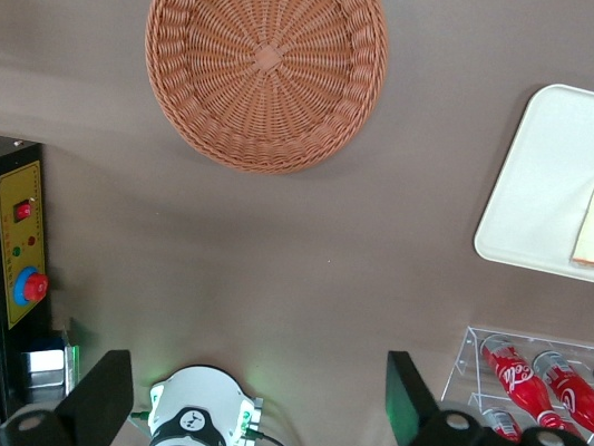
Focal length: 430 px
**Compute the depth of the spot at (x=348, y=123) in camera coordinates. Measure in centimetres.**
about 55.8 centimetres

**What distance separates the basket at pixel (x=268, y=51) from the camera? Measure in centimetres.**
about 56.1 centimetres

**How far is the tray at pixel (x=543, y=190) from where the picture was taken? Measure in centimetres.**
about 62.6 centimetres

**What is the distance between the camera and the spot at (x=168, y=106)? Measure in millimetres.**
about 545 millimetres

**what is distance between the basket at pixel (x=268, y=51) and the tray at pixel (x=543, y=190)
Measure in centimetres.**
about 43.8 centimetres

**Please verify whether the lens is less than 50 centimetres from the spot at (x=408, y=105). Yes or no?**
no

